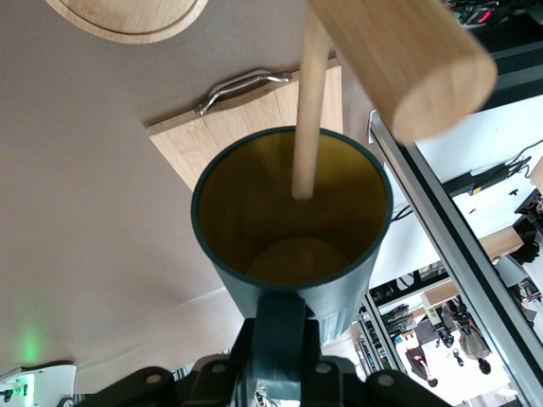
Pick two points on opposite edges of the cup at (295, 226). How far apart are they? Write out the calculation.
True size ~ 7.9 cm
Opposite edges: (194, 194), (378, 253)
Size in pixels = sqrt((378 - 194)**2 + (253 - 194)**2) = 193 px
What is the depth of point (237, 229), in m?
0.191
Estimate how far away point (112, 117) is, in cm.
39.8
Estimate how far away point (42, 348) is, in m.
0.868
